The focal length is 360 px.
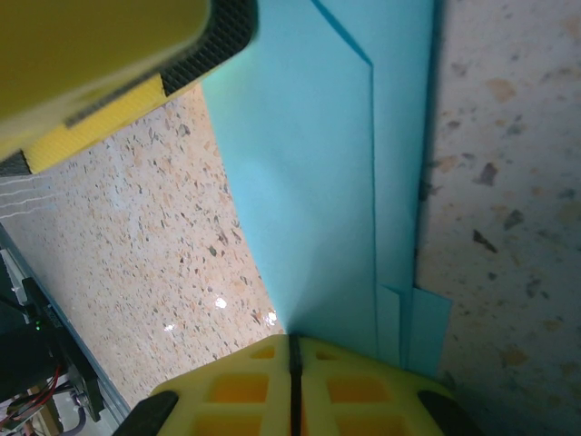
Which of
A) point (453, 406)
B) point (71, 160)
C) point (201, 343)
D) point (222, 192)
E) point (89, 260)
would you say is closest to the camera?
point (453, 406)

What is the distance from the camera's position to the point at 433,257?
0.060 metres

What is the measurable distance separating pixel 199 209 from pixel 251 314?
0.035m

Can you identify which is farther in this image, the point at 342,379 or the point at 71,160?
the point at 71,160

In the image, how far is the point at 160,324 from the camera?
163 millimetres

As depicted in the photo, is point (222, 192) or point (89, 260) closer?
point (222, 192)

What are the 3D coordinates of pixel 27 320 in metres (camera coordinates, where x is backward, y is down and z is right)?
(-0.414, 0.116, -0.311)

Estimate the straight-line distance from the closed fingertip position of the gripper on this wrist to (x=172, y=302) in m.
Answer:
0.072

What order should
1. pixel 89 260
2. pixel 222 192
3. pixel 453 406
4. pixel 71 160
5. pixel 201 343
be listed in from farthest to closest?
pixel 89 260 > pixel 71 160 > pixel 201 343 > pixel 222 192 > pixel 453 406

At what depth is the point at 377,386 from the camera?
6.7cm

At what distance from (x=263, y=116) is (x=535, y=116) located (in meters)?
0.048

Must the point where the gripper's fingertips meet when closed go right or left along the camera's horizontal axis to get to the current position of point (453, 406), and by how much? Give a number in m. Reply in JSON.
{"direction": "right", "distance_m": 0.025}

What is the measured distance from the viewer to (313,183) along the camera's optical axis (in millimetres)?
71

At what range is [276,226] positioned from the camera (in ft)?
0.274

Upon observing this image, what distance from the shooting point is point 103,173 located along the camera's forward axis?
6.15 inches

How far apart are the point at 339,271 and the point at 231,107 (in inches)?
1.74

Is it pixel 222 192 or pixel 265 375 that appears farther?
pixel 222 192

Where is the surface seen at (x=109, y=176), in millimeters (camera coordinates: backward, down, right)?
(-153, -19, -79)

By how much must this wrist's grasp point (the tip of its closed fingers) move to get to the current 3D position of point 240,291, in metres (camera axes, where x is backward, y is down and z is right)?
(-0.013, -0.014, -0.017)

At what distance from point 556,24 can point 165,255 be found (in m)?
0.129

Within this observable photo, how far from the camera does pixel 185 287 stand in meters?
0.132

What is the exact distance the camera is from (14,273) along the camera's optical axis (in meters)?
0.548

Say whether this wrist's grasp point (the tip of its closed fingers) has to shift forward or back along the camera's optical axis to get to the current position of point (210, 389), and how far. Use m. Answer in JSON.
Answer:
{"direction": "back", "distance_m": 0.028}

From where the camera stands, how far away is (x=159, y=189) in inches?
4.86

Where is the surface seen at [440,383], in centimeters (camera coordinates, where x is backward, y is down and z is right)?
(-6.6, 3.1, 2.8)

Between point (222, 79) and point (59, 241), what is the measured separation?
0.803 ft

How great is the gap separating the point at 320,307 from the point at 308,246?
0.015 metres
